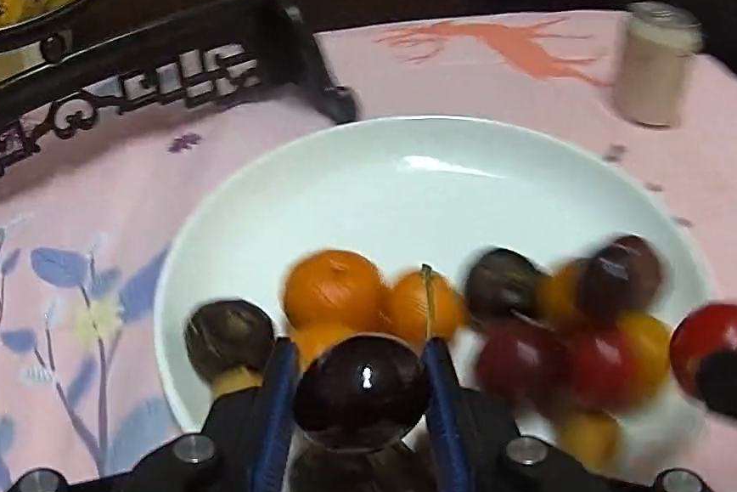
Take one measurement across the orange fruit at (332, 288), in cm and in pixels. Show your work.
Real span ≈ 4.1 cm
Edge pixels: (283, 286), (384, 292)
Span in the image = √((384 − 283)² + (292 − 286)²) = 101 px
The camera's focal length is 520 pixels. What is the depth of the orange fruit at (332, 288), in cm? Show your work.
Depth = focal length × real span / span in the image = 520 × 4.1 / 101 = 21.1 cm
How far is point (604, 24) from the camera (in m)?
0.540
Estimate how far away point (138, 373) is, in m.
0.217
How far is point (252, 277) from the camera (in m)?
0.253
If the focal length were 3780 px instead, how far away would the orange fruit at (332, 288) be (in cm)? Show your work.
Depth = focal length × real span / span in the image = 3780 × 4.1 / 101 = 153.4 cm
